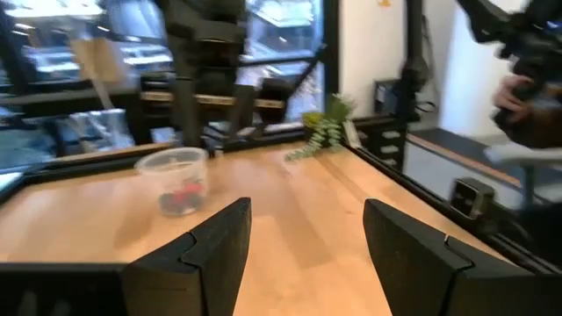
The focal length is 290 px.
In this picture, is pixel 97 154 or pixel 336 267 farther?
pixel 97 154

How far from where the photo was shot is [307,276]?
12.74 inches

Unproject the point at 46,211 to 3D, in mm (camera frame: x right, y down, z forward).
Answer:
(-420, 89, 499)

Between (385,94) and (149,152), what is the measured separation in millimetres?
2471

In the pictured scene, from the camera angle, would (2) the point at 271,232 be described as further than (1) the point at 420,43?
No

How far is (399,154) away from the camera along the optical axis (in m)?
0.813

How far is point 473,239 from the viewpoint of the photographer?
0.362m

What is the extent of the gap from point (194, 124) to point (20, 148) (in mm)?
2970

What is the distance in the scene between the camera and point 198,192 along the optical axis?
0.465 m

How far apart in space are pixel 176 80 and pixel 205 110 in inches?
1.89

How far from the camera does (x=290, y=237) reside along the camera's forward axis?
38.9 cm

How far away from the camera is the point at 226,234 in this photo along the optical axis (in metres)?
0.074

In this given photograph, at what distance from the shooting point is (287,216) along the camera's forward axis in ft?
1.436

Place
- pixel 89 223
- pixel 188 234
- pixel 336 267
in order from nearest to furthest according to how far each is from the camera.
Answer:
pixel 188 234 → pixel 336 267 → pixel 89 223

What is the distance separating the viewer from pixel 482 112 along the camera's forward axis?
2.463 metres

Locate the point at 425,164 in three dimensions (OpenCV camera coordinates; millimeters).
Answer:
(1061, 28, 2114)

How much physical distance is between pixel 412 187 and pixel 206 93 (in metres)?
0.369

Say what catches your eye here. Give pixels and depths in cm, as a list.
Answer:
- tupperware (176, 179): 43.1 cm
